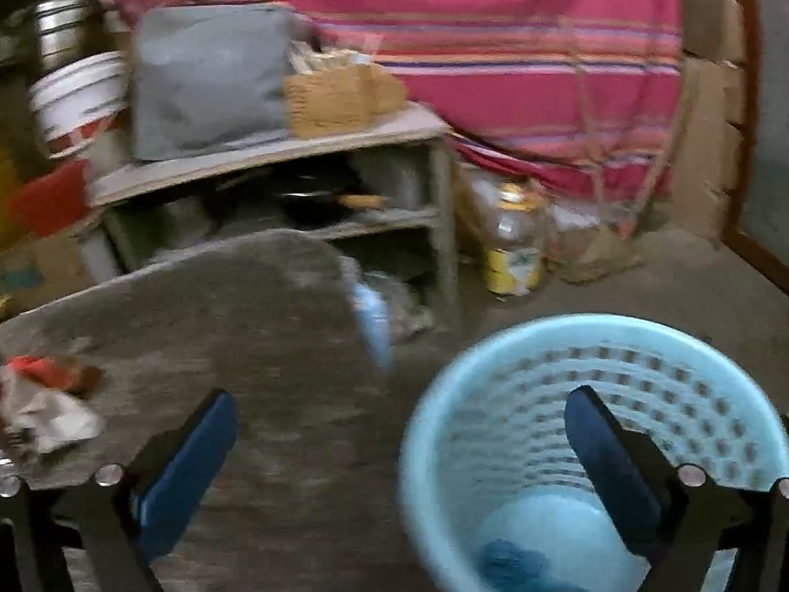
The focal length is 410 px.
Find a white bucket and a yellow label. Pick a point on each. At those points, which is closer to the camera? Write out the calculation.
White bucket: pixel (77, 102), depth ≈ 72.7 cm
Yellow label: pixel (513, 273), depth ≈ 107.3 cm
Depths: 72.7 < 107.3
Closer to the camera: white bucket
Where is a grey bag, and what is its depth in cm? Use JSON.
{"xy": [210, 69], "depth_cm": 70.5}
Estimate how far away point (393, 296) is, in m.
1.022
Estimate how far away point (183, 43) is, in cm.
68.6
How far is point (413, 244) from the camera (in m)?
1.108
